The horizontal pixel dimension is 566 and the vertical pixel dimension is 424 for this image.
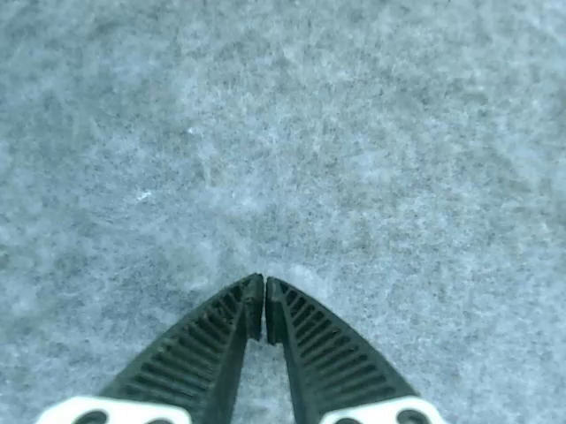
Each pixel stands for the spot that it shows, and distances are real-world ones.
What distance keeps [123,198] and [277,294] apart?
6.7cm

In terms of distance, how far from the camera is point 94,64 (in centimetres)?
14.7

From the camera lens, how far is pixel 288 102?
14.4cm

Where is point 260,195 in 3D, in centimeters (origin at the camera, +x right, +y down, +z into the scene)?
(-1.1, -0.6, 13.9)

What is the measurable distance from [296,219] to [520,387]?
0.298 feet

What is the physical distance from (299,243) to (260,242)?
0.044 feet

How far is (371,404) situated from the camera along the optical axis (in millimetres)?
77

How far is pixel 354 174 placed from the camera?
0.459 ft

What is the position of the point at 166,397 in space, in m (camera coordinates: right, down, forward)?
(-0.025, 0.036, 0.078)

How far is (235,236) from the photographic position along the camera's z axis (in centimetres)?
13.7

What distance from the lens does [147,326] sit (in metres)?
0.133

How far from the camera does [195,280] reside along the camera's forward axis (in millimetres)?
135

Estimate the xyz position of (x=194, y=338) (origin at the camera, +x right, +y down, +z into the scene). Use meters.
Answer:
(-0.024, 0.031, 0.097)

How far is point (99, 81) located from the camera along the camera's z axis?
5.74 inches

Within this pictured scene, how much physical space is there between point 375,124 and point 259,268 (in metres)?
0.065

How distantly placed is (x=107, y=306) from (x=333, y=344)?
0.270 feet

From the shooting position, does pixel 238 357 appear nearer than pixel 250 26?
Yes

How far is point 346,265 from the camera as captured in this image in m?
0.135

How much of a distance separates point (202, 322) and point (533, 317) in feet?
0.351

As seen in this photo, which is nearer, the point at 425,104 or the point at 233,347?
the point at 233,347

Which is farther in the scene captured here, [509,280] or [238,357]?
[509,280]
